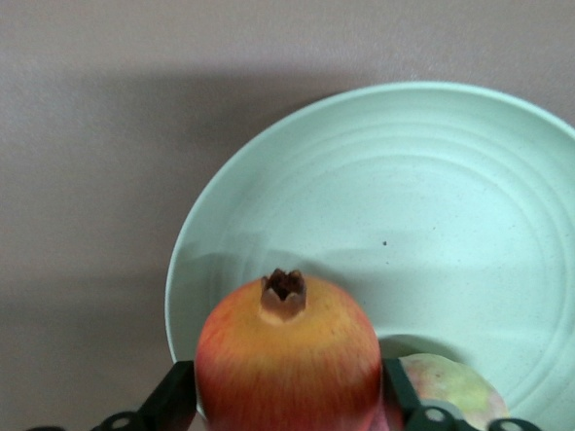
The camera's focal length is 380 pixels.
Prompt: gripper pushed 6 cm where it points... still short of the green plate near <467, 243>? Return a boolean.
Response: false

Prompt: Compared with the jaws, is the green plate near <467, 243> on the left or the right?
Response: right

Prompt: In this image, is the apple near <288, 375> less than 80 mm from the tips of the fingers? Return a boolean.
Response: true

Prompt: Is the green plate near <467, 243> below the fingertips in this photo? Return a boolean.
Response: false

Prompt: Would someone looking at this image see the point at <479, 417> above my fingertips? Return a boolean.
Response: false

